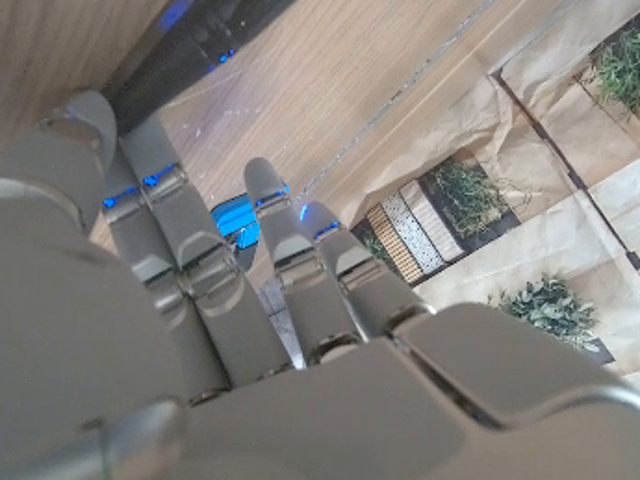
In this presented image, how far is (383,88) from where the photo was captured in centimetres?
32.4

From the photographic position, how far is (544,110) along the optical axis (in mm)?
569

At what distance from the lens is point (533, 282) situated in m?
0.587

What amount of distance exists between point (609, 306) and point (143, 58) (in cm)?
60.5

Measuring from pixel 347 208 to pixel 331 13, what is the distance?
0.483m

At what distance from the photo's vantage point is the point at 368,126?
1.257 feet

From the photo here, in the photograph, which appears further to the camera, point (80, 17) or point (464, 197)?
point (464, 197)

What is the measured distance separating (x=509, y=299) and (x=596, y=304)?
9.2 cm

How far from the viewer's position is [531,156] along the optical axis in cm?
57.3

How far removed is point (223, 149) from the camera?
21.5 centimetres

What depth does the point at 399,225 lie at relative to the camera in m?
0.642

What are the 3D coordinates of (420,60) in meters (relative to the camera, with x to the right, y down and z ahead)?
(0.073, -0.124, 0.337)

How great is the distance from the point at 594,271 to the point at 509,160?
16.0 centimetres

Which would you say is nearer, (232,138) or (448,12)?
(232,138)

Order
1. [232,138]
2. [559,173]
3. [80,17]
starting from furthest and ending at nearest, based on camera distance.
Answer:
[559,173] → [232,138] → [80,17]

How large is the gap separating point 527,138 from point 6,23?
0.590m

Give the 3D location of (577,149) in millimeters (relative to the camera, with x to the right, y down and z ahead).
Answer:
(302, -98, 555)

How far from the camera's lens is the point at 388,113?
1.308 ft

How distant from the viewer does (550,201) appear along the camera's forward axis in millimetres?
567

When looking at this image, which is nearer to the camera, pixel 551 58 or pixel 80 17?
pixel 80 17

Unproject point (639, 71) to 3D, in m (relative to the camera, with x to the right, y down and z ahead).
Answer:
(0.352, -0.172, 0.536)

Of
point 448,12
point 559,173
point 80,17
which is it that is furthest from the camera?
point 559,173

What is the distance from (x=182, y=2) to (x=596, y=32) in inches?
22.81
